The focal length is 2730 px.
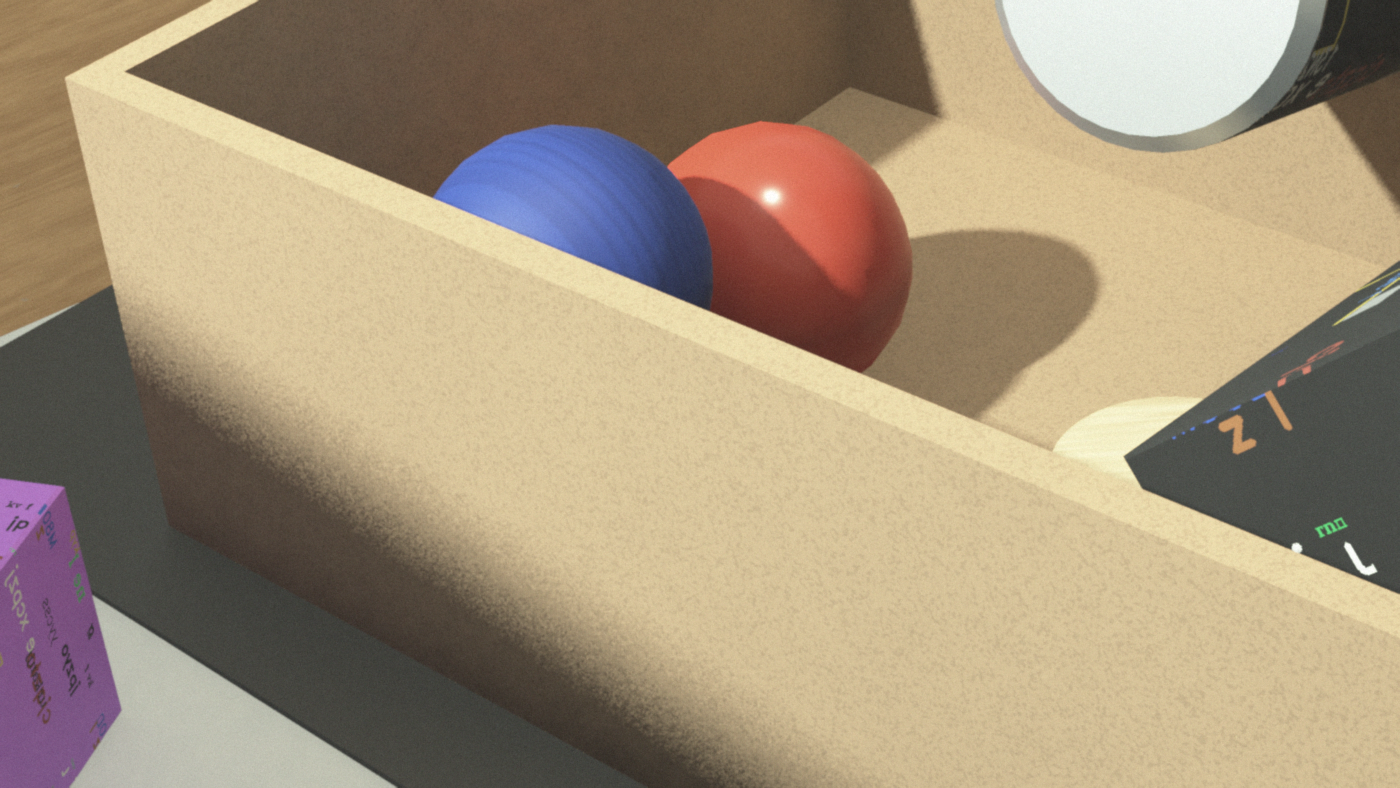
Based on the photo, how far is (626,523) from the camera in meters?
0.518

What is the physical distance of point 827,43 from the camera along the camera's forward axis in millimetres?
771

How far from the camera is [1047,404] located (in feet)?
2.143

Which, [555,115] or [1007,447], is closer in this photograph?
[1007,447]

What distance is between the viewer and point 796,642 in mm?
501

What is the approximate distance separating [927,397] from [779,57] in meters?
0.139

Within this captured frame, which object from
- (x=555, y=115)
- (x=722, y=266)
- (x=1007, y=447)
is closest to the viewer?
(x=1007, y=447)

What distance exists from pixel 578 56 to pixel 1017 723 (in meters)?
0.274

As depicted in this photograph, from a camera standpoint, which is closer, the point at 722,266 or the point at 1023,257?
the point at 722,266

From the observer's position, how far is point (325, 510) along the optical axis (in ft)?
1.940

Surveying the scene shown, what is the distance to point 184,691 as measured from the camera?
59.7 cm

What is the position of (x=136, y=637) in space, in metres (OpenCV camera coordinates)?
(-0.127, 0.055, 0.614)

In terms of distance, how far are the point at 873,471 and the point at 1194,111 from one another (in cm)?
13.4

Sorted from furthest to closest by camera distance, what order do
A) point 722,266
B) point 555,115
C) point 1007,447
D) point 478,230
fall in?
point 555,115 → point 722,266 → point 478,230 → point 1007,447

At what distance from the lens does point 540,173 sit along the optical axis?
57.7cm

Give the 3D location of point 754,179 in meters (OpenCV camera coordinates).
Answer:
(0.012, -0.049, 0.622)

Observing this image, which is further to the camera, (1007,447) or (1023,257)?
(1023,257)

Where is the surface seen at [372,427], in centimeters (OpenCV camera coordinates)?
(-6.7, 0.7, 56.2)

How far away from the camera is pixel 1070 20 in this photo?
562mm

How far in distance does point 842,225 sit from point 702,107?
4.91 inches

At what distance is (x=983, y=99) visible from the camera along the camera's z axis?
2.475 ft

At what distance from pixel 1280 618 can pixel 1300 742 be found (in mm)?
23

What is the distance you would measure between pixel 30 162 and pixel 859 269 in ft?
1.632
